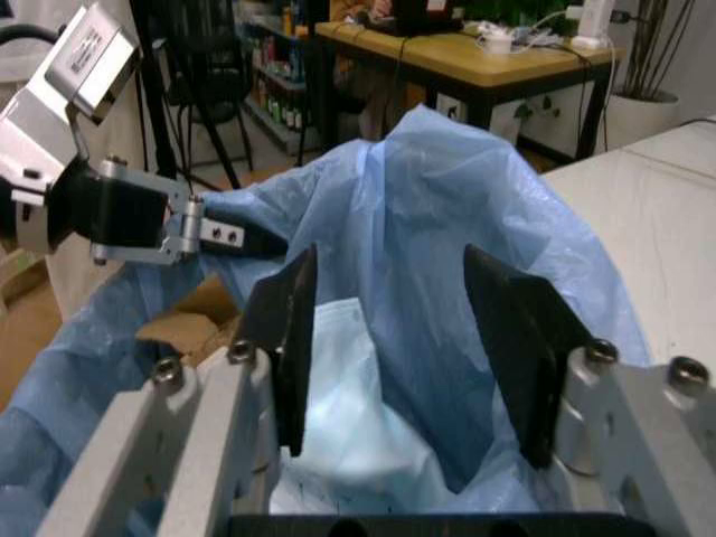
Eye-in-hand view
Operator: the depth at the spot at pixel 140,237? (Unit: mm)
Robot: approx. 217 mm
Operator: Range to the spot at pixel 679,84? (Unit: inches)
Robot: approx. 79.9 in
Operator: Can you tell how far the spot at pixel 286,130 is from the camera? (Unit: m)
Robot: approx. 2.660 m
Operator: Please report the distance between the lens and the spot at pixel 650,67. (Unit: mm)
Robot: approx. 2030 mm
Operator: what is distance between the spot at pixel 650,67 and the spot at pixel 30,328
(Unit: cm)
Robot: approx. 314.9 cm
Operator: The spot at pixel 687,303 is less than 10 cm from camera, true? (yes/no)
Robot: no
